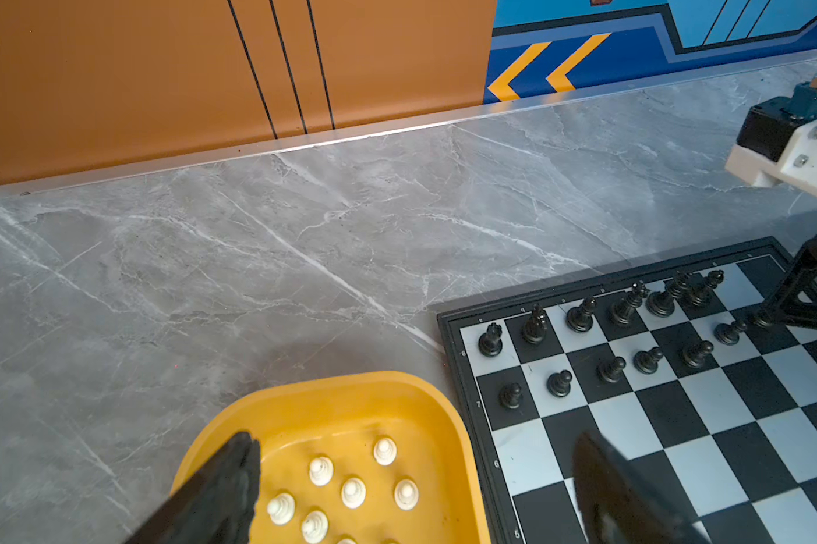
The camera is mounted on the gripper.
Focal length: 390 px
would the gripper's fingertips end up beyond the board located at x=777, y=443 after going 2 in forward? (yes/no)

no

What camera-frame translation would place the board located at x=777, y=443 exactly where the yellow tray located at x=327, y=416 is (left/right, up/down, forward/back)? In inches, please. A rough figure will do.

12 to the left, 1 up, 0 forward

